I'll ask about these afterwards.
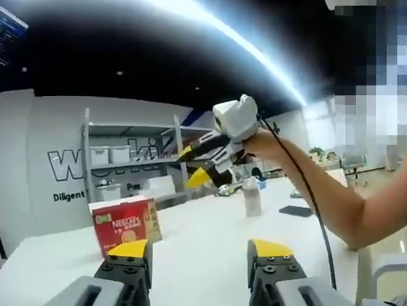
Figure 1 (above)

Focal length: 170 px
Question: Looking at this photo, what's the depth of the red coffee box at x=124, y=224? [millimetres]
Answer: 494

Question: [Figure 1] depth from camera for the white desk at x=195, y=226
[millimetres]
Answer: 708

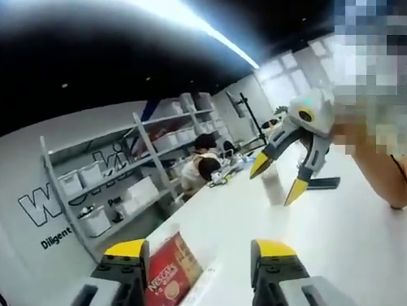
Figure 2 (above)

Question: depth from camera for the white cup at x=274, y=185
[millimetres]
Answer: 630

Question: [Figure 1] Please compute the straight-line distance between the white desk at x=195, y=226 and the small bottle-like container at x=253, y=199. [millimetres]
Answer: 280

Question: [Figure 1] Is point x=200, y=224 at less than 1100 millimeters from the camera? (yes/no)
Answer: Yes.

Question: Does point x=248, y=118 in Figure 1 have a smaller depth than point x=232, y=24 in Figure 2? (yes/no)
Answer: Yes.

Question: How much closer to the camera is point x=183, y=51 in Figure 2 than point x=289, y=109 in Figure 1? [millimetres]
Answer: 2594

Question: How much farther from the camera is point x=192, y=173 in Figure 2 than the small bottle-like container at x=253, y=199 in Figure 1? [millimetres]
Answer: 1058

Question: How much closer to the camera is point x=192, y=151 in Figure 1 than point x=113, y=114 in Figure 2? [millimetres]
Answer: 2543

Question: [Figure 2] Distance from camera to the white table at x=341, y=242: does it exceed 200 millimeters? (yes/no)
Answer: Yes.

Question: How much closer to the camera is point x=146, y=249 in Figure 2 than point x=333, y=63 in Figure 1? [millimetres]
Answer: 2415

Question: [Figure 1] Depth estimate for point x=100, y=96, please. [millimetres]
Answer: 2596

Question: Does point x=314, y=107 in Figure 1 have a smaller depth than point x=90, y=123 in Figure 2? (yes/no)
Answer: No.

